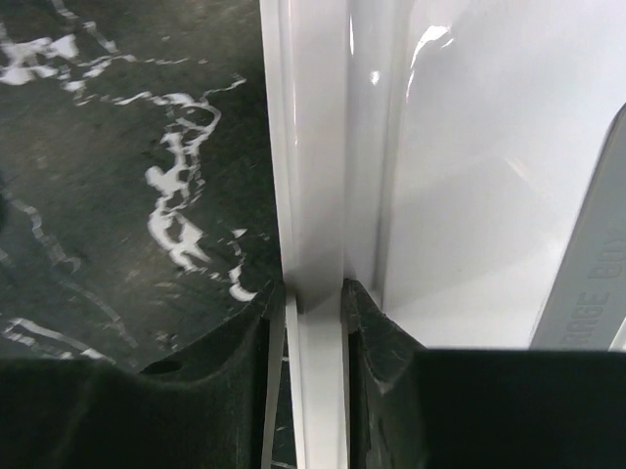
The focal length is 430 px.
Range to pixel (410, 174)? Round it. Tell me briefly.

14 cm from the camera.

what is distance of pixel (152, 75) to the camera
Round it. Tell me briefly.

Roughly 13 cm.

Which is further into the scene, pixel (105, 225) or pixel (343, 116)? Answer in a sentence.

Pixel (105, 225) sits farther back.

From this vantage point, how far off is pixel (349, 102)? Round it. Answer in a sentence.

Its depth is about 12 cm.

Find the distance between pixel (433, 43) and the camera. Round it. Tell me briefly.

About 12 cm.

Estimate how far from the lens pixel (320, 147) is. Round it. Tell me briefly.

Close to 12 cm.

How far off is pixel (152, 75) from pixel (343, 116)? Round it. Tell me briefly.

Best guess: 6 cm.

